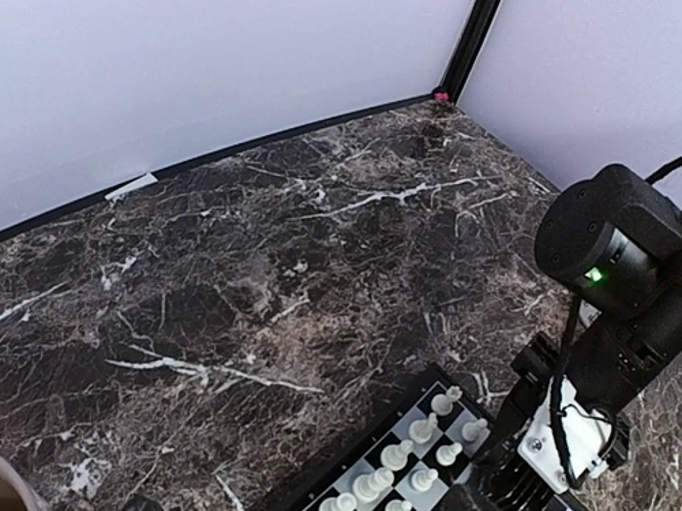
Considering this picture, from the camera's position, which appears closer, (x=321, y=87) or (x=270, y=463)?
(x=270, y=463)

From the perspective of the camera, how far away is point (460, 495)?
8.7 centimetres

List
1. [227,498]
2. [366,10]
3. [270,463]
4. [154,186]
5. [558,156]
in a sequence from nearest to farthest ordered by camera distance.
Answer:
[227,498] < [270,463] < [154,186] < [366,10] < [558,156]

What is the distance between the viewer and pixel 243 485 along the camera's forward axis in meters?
0.292

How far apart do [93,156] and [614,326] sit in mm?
468

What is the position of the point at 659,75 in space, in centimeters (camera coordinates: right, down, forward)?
(47.1, -26.2, 54.5)

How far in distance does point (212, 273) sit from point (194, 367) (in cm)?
9.5

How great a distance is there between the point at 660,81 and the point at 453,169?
1.166 feet

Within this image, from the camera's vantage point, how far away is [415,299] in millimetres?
447

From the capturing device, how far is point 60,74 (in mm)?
334

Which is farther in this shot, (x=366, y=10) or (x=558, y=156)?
(x=558, y=156)

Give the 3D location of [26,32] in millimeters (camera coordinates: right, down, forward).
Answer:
(-245, -183, 285)

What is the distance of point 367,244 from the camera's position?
0.477 meters

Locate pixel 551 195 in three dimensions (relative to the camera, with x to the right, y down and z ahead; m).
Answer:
(0.316, -0.090, 0.651)

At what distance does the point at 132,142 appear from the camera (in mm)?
446

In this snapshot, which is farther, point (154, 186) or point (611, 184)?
point (154, 186)

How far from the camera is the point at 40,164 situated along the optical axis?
1.236 feet

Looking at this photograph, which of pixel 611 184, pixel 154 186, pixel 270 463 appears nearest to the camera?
pixel 611 184

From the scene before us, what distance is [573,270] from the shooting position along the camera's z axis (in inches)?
8.36

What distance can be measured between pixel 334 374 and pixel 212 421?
10.7cm

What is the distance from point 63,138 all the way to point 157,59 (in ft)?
0.386

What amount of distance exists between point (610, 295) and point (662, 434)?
0.342m

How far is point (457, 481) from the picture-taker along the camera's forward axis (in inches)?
12.41
